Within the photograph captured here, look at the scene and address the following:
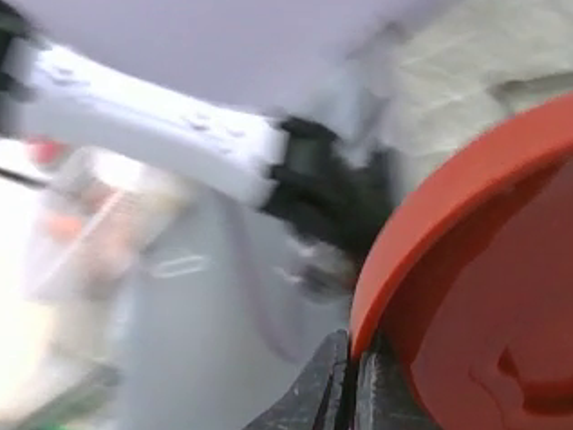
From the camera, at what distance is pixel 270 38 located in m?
0.88

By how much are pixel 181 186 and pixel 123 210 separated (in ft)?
0.33

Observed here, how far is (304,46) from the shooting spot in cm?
88.6

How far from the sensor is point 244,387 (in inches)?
29.48

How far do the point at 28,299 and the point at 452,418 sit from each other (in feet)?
3.61

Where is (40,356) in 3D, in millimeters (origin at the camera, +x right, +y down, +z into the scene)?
(-373, 219, 1132)

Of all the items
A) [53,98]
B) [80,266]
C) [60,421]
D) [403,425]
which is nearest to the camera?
[403,425]

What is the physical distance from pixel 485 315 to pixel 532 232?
21mm

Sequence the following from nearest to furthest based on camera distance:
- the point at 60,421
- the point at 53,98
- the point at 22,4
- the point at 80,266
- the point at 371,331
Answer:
the point at 371,331 < the point at 53,98 < the point at 22,4 < the point at 60,421 < the point at 80,266

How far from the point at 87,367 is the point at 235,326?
34.0 cm

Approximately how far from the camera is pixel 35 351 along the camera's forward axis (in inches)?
44.61

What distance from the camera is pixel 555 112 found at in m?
0.11

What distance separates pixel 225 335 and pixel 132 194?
13.43 inches

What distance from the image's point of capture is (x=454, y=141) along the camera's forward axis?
66.8cm

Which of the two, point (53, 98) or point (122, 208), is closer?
point (53, 98)

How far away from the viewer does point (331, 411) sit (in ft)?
0.33

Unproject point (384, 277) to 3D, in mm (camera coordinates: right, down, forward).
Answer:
(17, 11, 121)

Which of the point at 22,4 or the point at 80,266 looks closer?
the point at 22,4

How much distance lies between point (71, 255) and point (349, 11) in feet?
1.86

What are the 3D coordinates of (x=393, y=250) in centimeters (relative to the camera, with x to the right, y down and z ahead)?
(1.9, 0.6, 12.3)

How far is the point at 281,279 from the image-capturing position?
785 mm

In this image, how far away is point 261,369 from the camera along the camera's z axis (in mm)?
740
